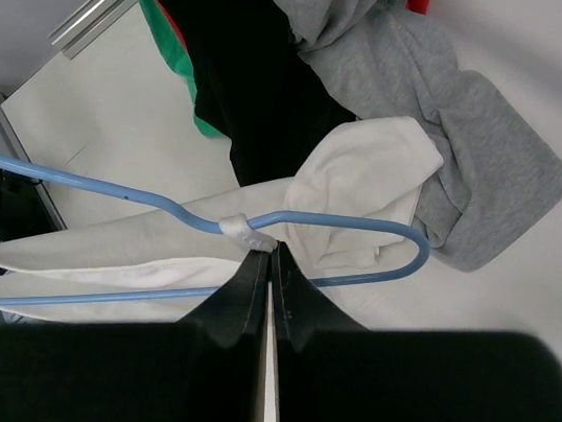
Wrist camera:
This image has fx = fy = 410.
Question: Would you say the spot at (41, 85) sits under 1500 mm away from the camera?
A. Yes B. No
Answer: A. Yes

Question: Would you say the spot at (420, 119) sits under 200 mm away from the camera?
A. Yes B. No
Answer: B. No

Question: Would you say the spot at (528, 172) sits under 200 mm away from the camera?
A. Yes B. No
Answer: B. No

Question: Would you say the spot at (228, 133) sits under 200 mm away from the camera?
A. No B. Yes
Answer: A. No

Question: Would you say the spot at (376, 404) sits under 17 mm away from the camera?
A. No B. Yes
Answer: A. No

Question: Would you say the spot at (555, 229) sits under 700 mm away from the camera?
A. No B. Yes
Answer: B. Yes

